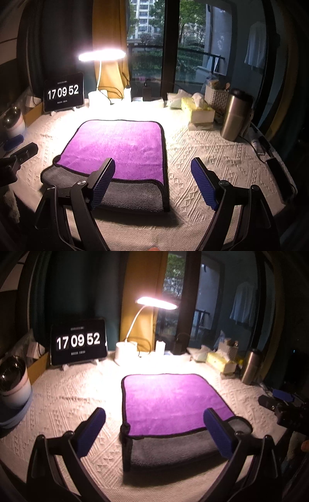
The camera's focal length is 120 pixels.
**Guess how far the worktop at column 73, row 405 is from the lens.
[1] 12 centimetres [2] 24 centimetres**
[2] 24 centimetres

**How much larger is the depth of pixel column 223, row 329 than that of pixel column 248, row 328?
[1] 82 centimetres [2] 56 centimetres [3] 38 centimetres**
[2] 56 centimetres

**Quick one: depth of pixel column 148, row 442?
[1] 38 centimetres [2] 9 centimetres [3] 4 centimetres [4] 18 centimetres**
[4] 18 centimetres

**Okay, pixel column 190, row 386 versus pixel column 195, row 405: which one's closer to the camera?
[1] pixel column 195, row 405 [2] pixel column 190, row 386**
[1] pixel column 195, row 405

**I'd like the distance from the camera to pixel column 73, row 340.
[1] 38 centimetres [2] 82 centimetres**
[1] 38 centimetres

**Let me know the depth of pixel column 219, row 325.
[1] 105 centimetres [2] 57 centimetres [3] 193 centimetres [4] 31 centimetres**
[3] 193 centimetres

